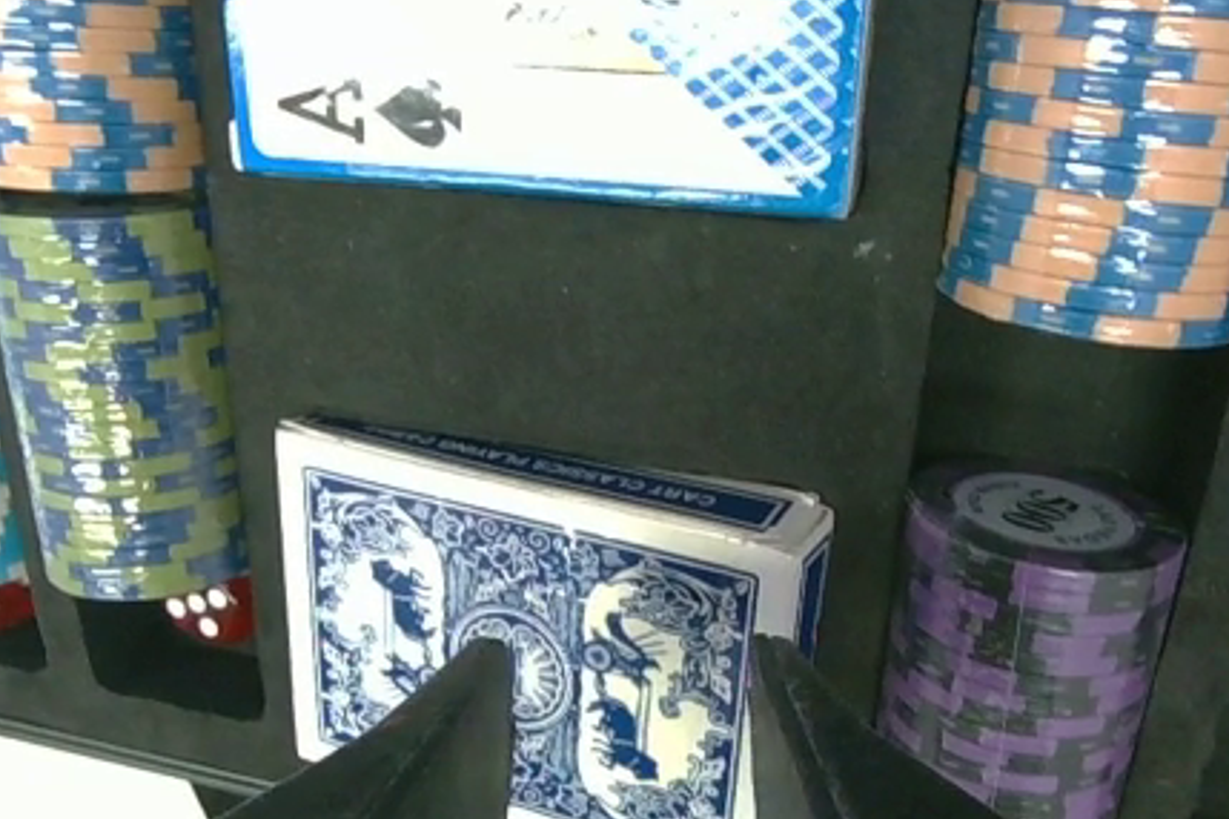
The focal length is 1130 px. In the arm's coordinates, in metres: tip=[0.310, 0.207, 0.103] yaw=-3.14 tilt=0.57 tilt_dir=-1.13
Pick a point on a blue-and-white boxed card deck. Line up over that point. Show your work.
Blue-and-white boxed card deck: pixel (617, 10)
Where the gripper would land: (672, 600)
Offset right in the image ≈ -0.007 m
Offset up in the image ≈ 0.081 m
Image right, in the arm's axes = (cos(yaw), sin(yaw)) = (cos(-3.14), sin(-3.14)) = (-1.000, -0.002)
Image up, in the arm's axes = (-sin(yaw), cos(yaw)) = (0.002, -1.000)
Move = offset right * image right + offset up * image up = -0.007 * (-1.000, -0.002) + 0.081 * (0.002, -1.000) = (0.007, -0.081) m
New position = tip + move = (0.310, 0.207) + (0.007, -0.081) = (0.317, 0.126) m
Length of the move = sqrt(0.007^2 + (-0.081)^2) = 0.081 m
Lined up to begin with (within 0.02 m)? 0.081 >= 0.02, so no
